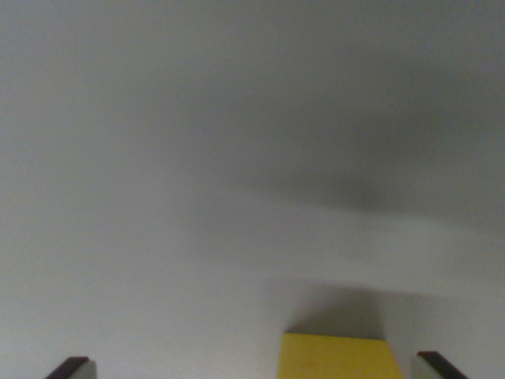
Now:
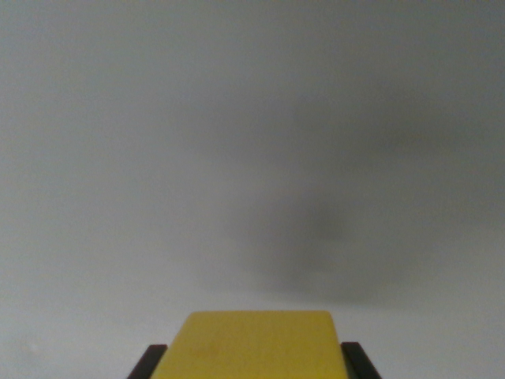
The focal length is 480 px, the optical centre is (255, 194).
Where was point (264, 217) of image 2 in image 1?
[321, 241]
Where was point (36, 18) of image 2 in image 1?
[91, 37]
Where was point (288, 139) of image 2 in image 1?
[347, 162]
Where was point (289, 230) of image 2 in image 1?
[346, 254]
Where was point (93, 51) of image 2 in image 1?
[149, 72]
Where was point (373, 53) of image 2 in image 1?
[437, 76]
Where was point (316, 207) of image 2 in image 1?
[375, 231]
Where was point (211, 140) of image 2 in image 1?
[268, 163]
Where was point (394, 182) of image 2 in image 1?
[457, 207]
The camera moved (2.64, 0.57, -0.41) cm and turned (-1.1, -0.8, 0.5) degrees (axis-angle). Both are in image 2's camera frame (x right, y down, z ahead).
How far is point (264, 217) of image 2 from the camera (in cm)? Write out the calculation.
Match in image 1: (321, 241)
Lens distortion: small
Without the rotation = (321, 241) rotated by (1.1, 0.8, -0.5) degrees = (328, 231)
Parallax in x = 328 - 264 = 64 px
Pixels from centre = 328 - 255 = 73 px
Depth = (focal length * move right - pixels from centre * move ahead) / parallax = (480 * 2.64 - 73 * (-0.41)) / 64 = (1267.2 - (-29.93)) / 64 = 1297.13 / 64 = 20.3 cm
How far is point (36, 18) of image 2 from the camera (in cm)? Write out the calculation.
Match in image 1: (91, 37)
Lens distortion: small
Without the rotation = (91, 37) rotated by (1.1, 0.8, -0.5) degrees = (96, 29)
Parallax in x = 96 - 36 = 60 px
Pixels from centre = 96 - 255 = -159 px
Depth = (focal length * move right - pixels from centre * move ahead) / parallax = (480 * 2.64 - (-159) * (-0.41)) / 60 = (1267.2 - 65.19) / 60 = 1202.01 / 60 = 20.0 cm
